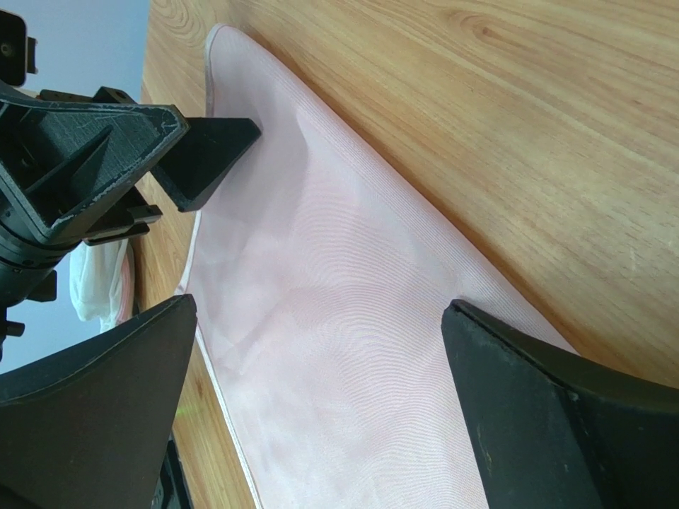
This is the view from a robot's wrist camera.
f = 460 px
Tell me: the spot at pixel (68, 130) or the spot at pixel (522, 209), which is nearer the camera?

The closer one is the spot at pixel (522, 209).

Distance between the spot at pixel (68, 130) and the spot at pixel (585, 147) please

About 21.2cm, straight-line.

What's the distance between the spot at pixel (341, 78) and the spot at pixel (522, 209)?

About 10.9cm, straight-line.

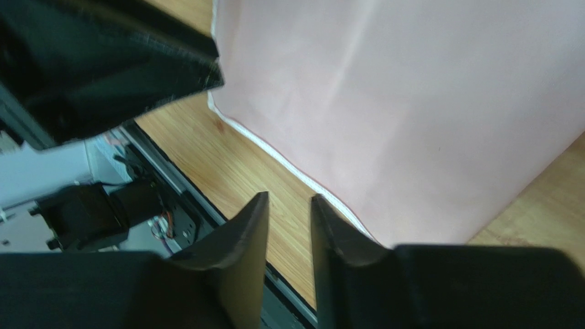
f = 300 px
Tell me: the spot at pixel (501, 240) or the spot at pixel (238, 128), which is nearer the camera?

The closer one is the spot at pixel (501, 240).

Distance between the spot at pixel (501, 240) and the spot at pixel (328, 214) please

About 12.9cm, straight-line.

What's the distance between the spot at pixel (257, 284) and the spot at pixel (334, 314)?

About 4.8cm, straight-line.

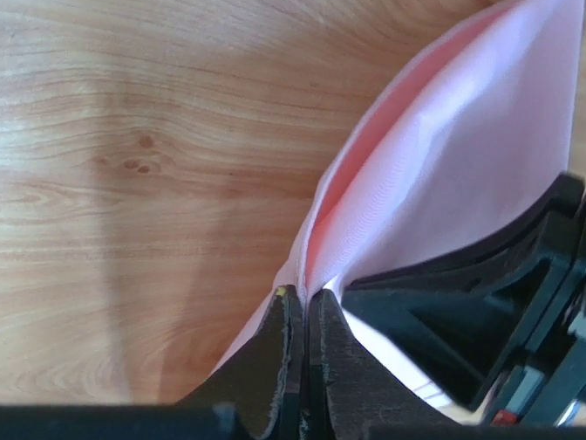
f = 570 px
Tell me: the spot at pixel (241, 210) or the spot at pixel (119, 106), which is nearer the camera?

The closer one is the spot at pixel (119, 106).

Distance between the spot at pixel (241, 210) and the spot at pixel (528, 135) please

About 14.1cm, straight-line.

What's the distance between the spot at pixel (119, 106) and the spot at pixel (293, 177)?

About 7.9cm, straight-line.

